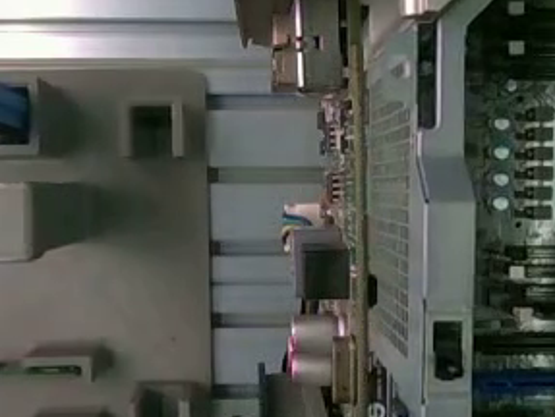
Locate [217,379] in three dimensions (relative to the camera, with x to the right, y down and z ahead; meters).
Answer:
(-0.033, 0.095, 0.419)

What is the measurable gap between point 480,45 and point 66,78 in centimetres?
21.8

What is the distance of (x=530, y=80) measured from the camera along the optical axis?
1.311 feet

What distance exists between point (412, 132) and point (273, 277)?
0.172 metres

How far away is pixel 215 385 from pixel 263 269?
0.070 meters

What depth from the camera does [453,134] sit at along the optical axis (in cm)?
26.5

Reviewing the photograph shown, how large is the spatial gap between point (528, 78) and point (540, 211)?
70mm

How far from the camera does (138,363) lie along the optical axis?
411mm

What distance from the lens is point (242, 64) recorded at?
41.4 centimetres

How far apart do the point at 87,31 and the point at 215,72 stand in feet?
0.237

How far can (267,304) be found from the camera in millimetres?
419

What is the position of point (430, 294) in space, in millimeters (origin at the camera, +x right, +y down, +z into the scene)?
(50, 28, 251)

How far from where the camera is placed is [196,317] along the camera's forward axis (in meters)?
0.412

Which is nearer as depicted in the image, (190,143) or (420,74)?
(420,74)

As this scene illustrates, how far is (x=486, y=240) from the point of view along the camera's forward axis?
0.402 meters

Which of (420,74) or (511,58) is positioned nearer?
(420,74)

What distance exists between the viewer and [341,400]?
0.428 ft

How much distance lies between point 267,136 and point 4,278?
0.530 ft

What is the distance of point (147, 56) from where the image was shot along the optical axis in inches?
16.25

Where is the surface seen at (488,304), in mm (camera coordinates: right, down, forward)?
(111, 51, 402)

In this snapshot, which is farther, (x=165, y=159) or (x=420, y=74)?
(x=165, y=159)
